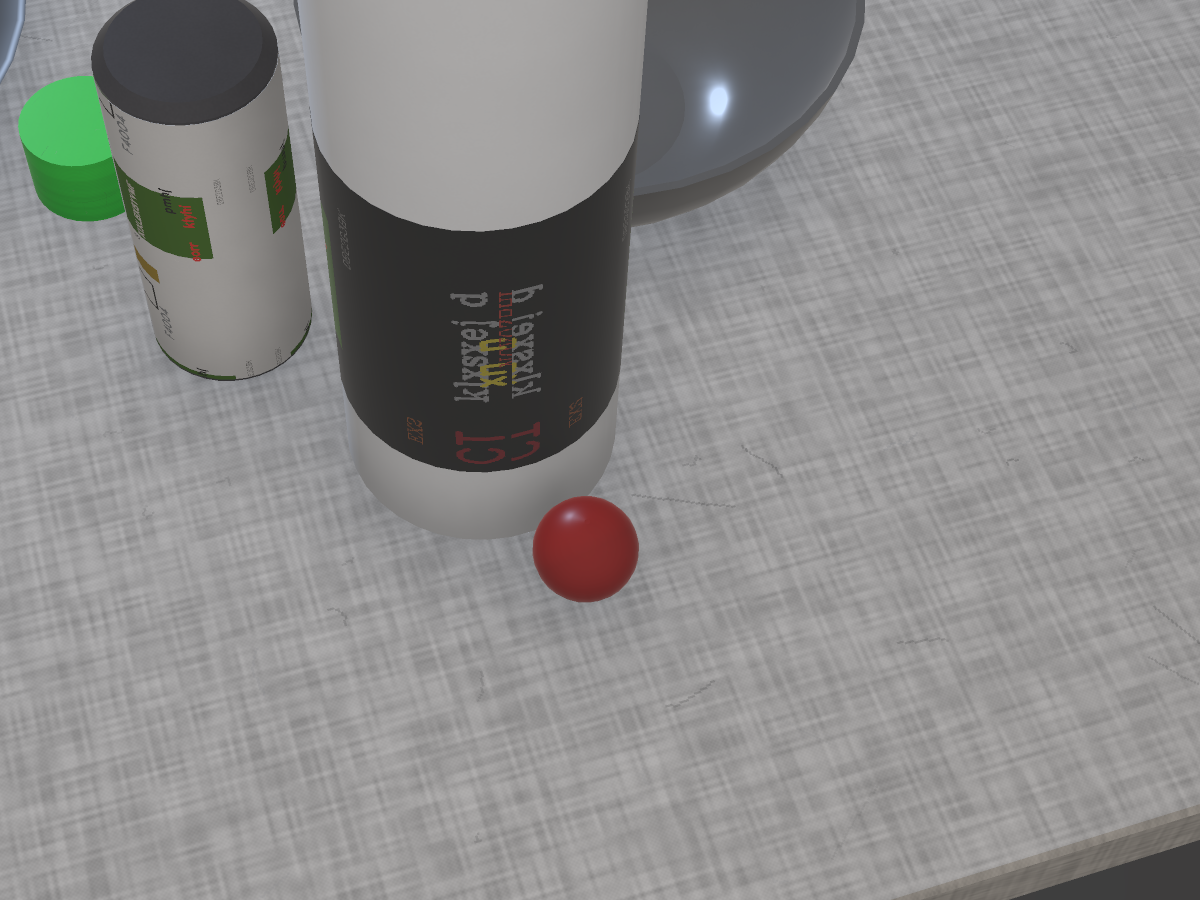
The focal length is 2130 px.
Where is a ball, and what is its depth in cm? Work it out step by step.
Pixel: (585, 549)
Opposite edges: (586, 496), (586, 602)
Size in pixels = 602 − 496 = 106 px
Real size ≈ 3.2 cm
Distance = focal length × real size / size in pixels = 2130 × 3.2 / 106 = 64.3 cm
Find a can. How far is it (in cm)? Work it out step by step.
Pixel: (207, 181)
Opposite edges: (122, 198), (294, 176)
Size in pixels = √((294 − 122)² + (198 − 176)²) = 173 px
Real size ≈ 5.2 cm
Distance = focal length × real size / size in pixels = 2130 × 5.2 / 173 = 64.0 cm
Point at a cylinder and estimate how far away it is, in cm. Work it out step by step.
Pixel: (70, 151)
Opposite edges: (51, 83), (83, 220)
Size in pixels = √((83 − 51)² + (220 − 83)²) = 141 px
Real size ≈ 4.8 cm
Distance = focal length × real size / size in pixels = 2130 × 4.8 / 141 = 72.5 cm
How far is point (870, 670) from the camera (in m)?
0.656
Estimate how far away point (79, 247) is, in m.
0.734
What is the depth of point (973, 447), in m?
0.702
